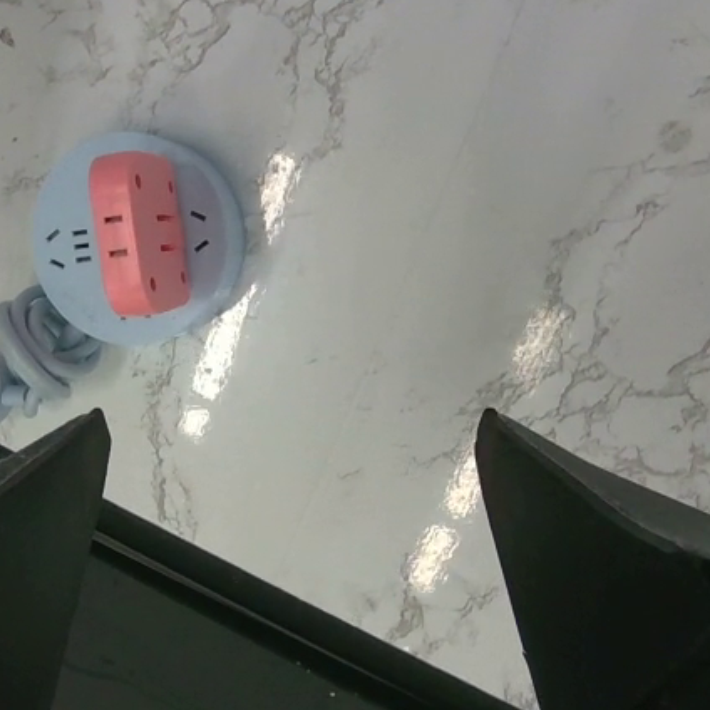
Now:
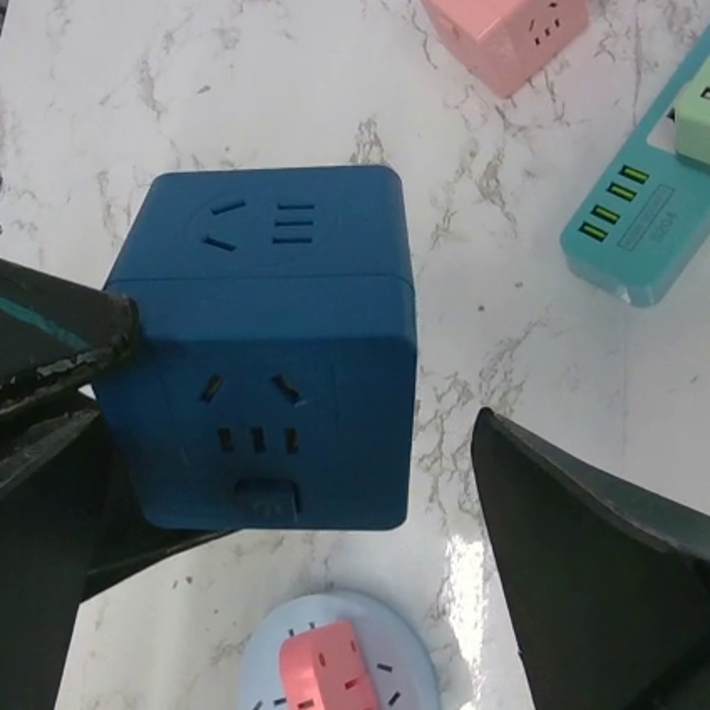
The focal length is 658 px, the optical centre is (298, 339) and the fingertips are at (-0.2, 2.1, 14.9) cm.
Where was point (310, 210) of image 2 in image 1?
out of view
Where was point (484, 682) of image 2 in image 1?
[289, 250]
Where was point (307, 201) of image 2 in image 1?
out of view
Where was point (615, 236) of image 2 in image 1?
out of view
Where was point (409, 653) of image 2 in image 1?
[225, 210]
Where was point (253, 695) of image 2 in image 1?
[51, 223]
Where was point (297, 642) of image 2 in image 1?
[113, 159]
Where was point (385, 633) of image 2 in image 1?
[205, 186]
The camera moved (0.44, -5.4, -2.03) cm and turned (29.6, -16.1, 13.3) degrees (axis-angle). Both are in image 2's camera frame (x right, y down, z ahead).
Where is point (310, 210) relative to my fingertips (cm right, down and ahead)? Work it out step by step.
Same point in image 1: out of view, so can't triangulate
Estimated depth ≈ 13.4 cm
Right of the camera = (x - centre x) * depth / focal length = (310 - 298) * 13.4 / 658 = 0.2 cm
Down from the camera = (y - centre y) * depth / focal length = (210 - 339) * 13.4 / 658 = -2.6 cm
From the fingertips = (right, down, depth) - fingertips = (0.2, -2.6, 13.4) - (-0.2, 2.1, 14.9) = (0.4, -4.7, -1.5) cm
Would closing now pinch that exact spot? no
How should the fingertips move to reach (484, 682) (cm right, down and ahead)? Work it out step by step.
Same point in image 1: (289, 250)
Lens distortion: small
Without the rotation = (289, 250) rotated by (-29.6, 16.1, -13.3) degrees = (507, 587)
Shift in y = 587 - 682 = -95 px
Pixels from centre = 587 - 339 = 248 px
Depth = (focal length * move down - pixels from centre * move ahead) / shift = (658 * (-5.4) - 248 * (-2.03)) / (-95) = (-3553.2 - (-503.44)) / (-95) = -3049.76 / (-95) = 32.1 cm
Right of the camera ≈ 9.2 cm
Down from the camera ≈ 16.9 cm
From the fingertips = (right, down, depth) - fingertips = (9.2, 16.9, 32.1) - (-0.2, 2.1, 14.9) = (9.4, 14.8, 17.2) cm
Would closing now pinch that exact spot? no
